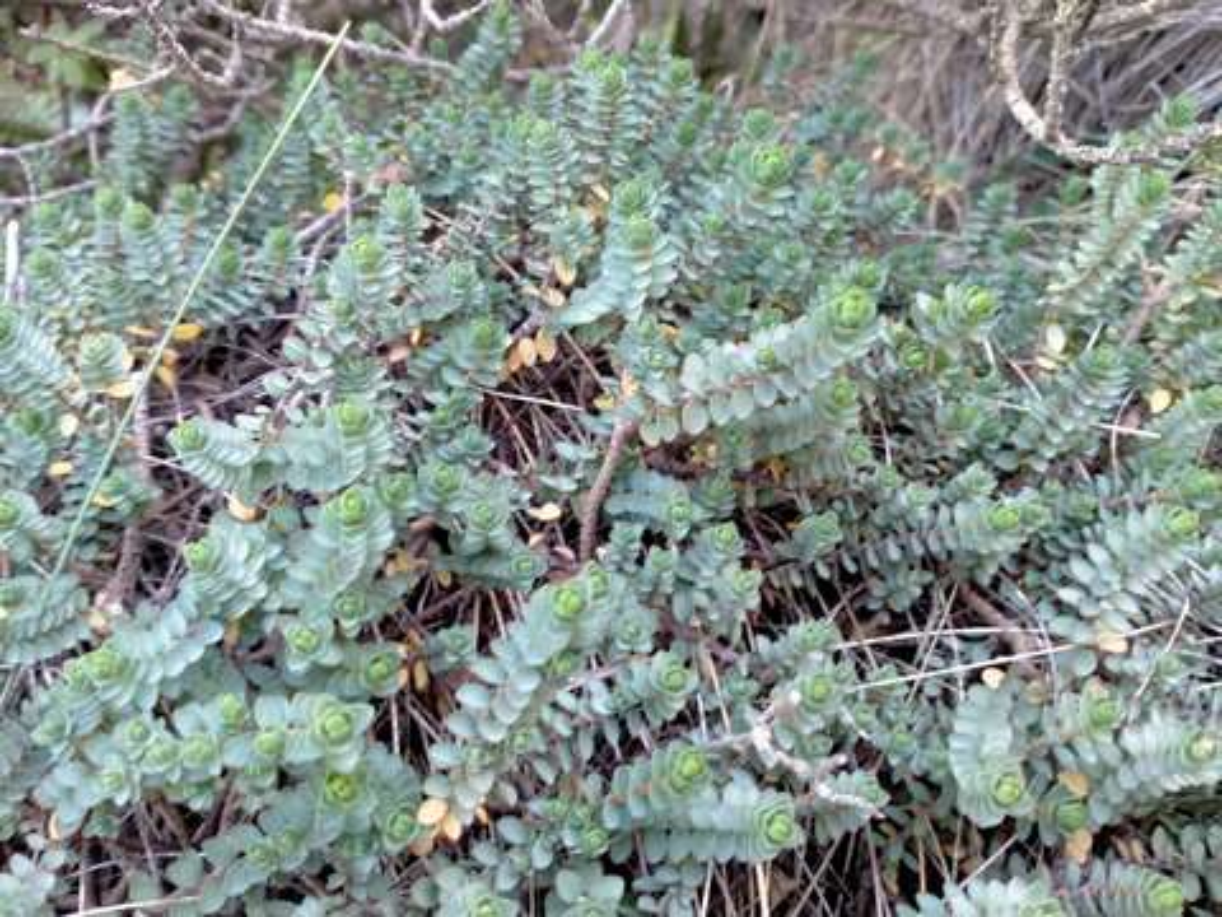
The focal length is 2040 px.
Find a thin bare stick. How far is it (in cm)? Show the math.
Location: (189, 299)
Edges: (47, 579), (347, 24)
Apparent size = √((347 − 47)² + (579 − 24)²) = 631 px
Real size ≈ 22.0 cm
Depth = focal length × real size ÷ apparent size = 2040 × 22.0 ÷ 631 = 71.1 cm
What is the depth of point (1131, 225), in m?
0.756
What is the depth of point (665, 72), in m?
0.817
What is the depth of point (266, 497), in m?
0.709
